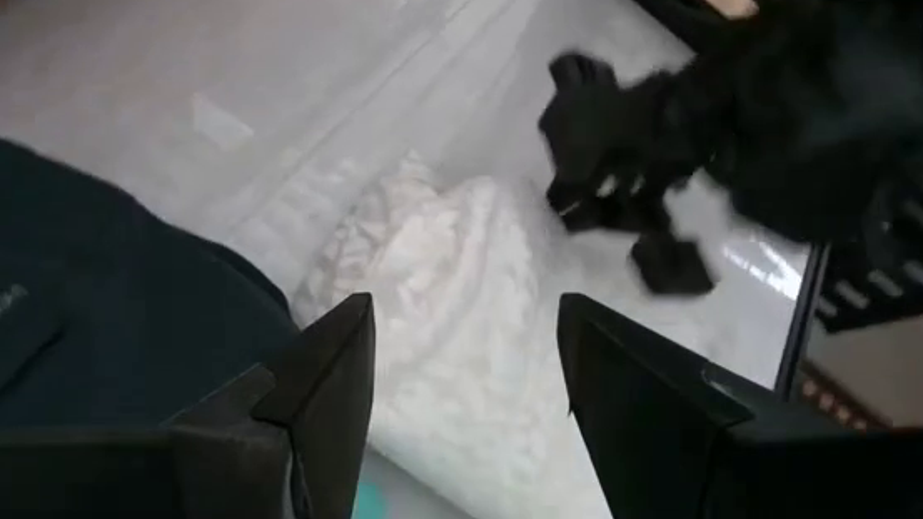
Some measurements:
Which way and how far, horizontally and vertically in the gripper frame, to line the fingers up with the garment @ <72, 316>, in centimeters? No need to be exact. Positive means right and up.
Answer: [-17, -7]
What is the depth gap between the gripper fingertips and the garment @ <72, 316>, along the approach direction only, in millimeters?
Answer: 119
